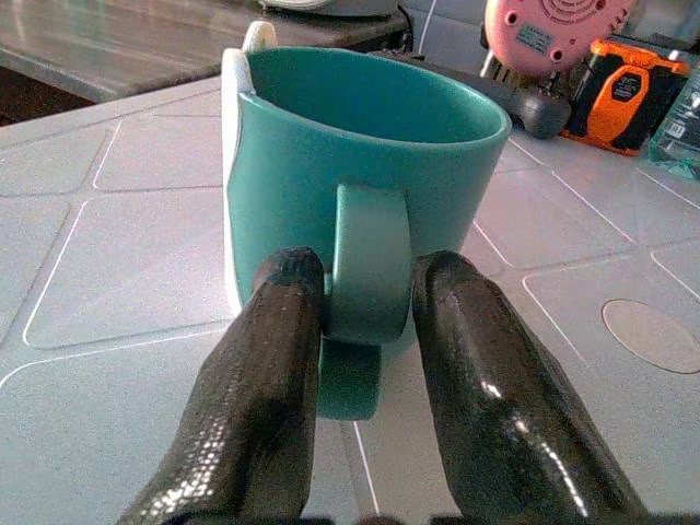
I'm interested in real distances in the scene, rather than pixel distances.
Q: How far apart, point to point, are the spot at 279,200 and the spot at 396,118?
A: 86 mm
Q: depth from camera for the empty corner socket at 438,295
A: empty corner socket not visible
